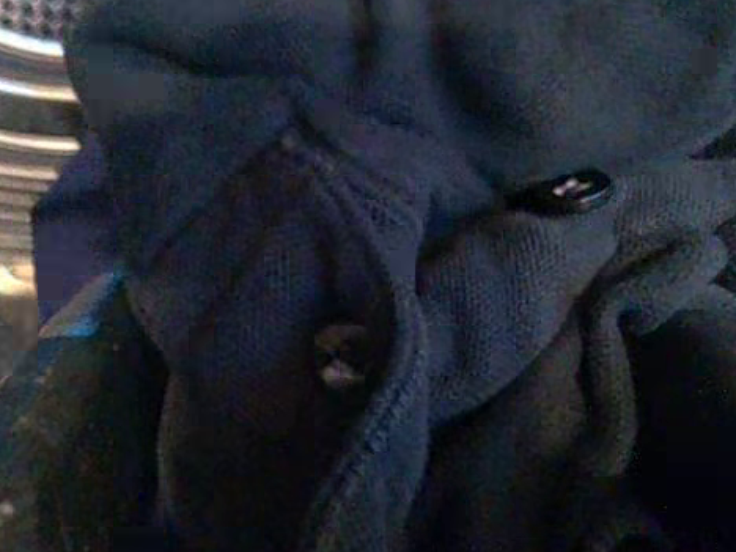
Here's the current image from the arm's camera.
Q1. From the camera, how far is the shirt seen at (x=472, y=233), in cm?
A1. That's 7.7 centimeters.

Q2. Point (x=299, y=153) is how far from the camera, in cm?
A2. It's about 6.9 centimeters away.

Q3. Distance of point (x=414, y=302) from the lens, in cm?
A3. Depth: 6.5 centimeters.

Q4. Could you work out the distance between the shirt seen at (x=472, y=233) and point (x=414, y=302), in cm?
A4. About 1.7 centimeters, straight-line.

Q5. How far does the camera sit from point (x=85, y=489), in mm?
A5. That's 63 millimeters.

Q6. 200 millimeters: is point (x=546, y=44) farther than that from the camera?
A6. no

